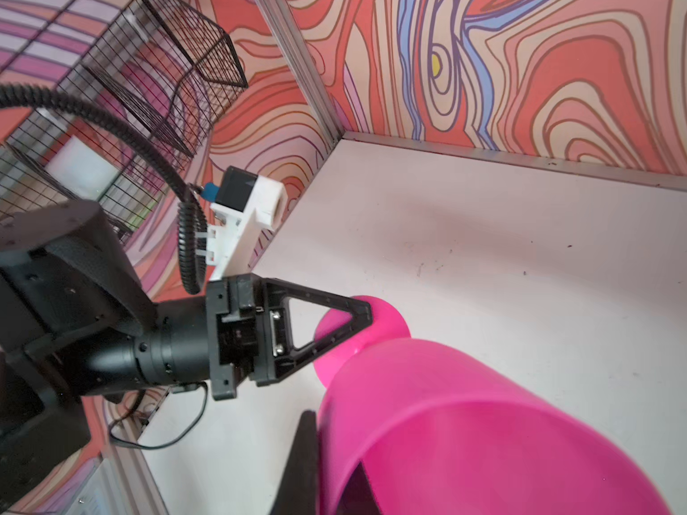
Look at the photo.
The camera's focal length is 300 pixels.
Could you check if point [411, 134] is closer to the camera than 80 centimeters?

Yes.

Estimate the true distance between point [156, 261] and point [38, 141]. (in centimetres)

Around 23.5 centimeters.

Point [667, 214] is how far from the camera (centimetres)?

Around 38.6 centimeters.

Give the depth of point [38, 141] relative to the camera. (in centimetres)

Around 33.6 centimeters.

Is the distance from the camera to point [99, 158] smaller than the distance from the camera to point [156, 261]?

Yes.

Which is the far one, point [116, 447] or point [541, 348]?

Point [116, 447].

